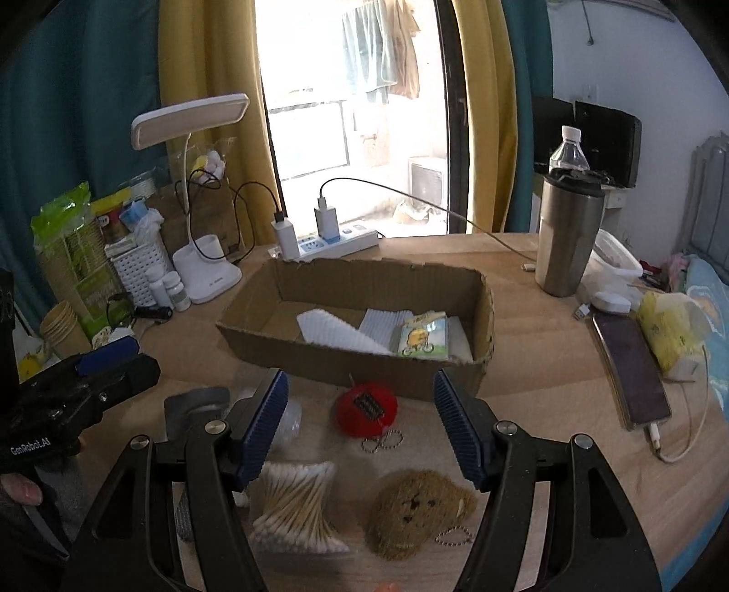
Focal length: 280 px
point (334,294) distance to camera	0.348 meters
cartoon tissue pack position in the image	(422,337)
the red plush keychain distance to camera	0.214 meters
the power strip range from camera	0.475 meters
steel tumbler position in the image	(567,237)
